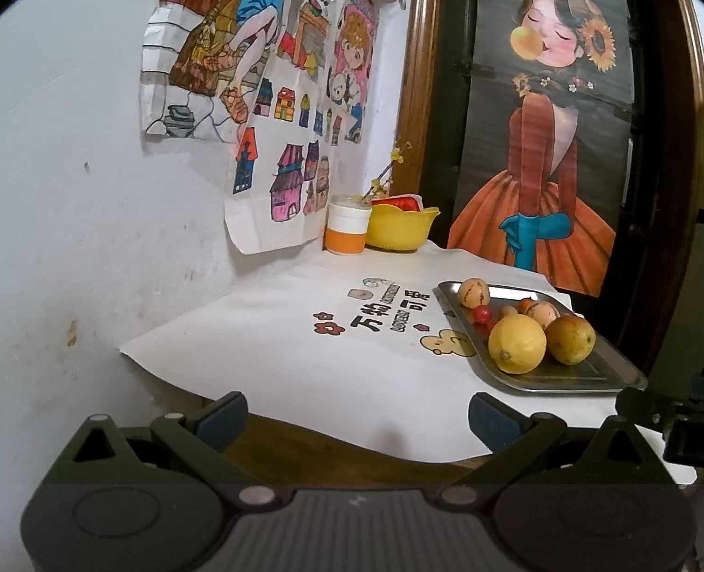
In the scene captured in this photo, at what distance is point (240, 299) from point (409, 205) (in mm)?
451

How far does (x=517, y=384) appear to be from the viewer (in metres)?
0.251

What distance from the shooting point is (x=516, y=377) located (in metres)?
0.285

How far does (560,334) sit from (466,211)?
810 millimetres

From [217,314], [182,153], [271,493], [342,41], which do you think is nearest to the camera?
[271,493]

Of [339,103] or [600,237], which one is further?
[600,237]

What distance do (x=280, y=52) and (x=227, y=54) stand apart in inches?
4.46

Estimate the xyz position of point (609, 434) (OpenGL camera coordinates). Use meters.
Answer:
(0.069, -0.038, -0.067)

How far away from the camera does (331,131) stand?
599 millimetres

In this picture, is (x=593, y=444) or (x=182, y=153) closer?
(x=593, y=444)

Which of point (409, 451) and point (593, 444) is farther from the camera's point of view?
point (409, 451)

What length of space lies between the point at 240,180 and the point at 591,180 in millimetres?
1082

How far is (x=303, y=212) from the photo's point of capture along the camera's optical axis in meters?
0.523

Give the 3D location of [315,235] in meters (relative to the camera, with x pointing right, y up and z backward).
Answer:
(-0.065, 0.090, -0.612)

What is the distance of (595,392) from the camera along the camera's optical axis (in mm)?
262

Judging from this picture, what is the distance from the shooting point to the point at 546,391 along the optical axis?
9.77 inches

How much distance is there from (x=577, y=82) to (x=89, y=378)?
136.7 centimetres

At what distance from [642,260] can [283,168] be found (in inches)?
47.64

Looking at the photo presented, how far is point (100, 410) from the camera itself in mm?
221

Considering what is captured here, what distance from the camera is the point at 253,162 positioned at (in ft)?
1.274

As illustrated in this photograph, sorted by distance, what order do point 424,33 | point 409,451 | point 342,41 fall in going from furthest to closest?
point 424,33 > point 342,41 > point 409,451

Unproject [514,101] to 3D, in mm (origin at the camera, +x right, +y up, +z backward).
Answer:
(511, 598, -902)

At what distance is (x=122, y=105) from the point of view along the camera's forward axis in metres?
0.192
